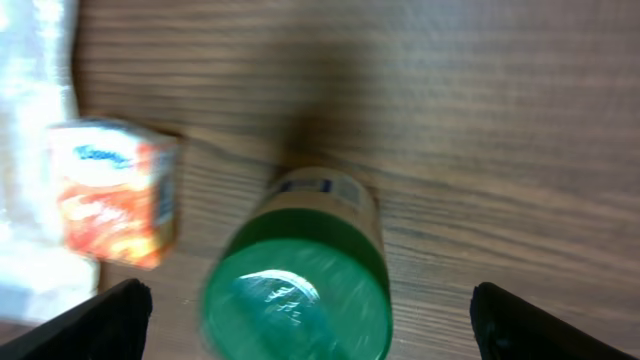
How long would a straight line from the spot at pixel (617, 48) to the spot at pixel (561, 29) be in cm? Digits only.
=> 2.6
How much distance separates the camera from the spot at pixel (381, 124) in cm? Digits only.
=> 16.6
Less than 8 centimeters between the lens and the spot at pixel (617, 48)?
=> No
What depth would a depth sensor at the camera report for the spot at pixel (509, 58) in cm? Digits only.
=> 15.1
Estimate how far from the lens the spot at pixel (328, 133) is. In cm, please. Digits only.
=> 17.0
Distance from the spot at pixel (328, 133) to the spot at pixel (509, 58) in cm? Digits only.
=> 9.2
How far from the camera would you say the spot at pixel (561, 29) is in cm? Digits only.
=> 14.5
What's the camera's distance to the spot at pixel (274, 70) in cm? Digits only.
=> 16.3
